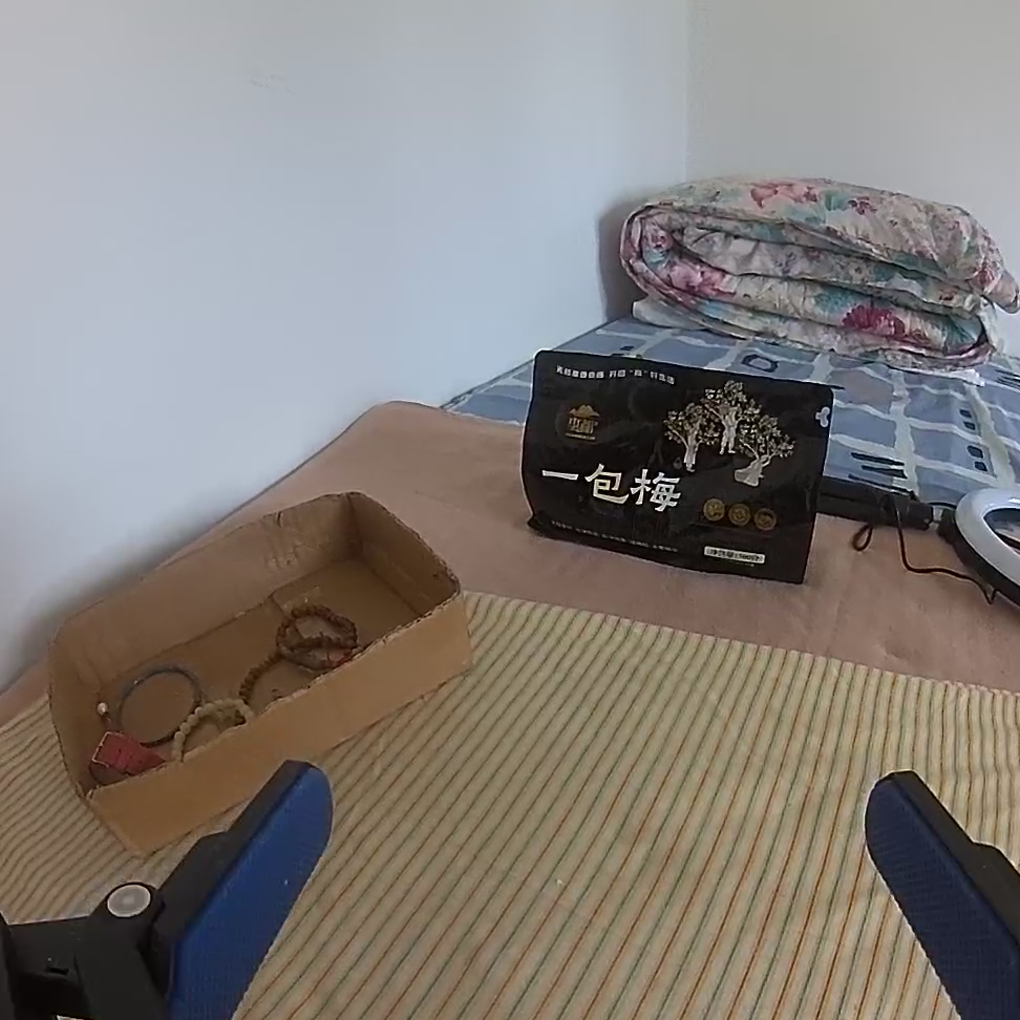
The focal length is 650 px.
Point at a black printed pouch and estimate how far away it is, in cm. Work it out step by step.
Pixel: (677, 470)
Opposite edges: (521, 443), (821, 485)
Size in pixels = √((821 − 521)² + (485 − 443)²) = 303 px
True size ≈ 23.6 cm
Distance from the camera = focal length × true size / size in pixels = 650 × 23.6 / 303 = 50.6 cm
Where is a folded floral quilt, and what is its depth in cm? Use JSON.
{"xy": [819, 271], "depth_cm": 101.7}
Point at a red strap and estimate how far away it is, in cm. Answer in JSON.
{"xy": [121, 753], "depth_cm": 25.7}
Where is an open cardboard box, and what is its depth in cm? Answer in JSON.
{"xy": [399, 680], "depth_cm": 35.9}
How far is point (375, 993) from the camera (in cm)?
23.3
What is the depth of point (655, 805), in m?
0.321
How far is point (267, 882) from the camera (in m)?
0.080
